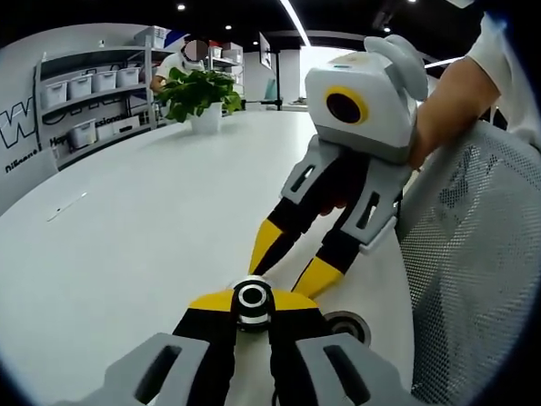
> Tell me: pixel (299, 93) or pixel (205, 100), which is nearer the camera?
pixel (205, 100)
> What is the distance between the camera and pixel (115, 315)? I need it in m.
0.10 m
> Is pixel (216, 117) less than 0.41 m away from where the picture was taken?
no
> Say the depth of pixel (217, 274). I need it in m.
0.16 m
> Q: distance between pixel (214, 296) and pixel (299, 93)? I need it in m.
5.90 m
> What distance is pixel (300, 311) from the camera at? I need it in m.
0.08 m
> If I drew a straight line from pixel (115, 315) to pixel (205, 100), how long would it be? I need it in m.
0.73 m
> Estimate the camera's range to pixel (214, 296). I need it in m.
0.09 m
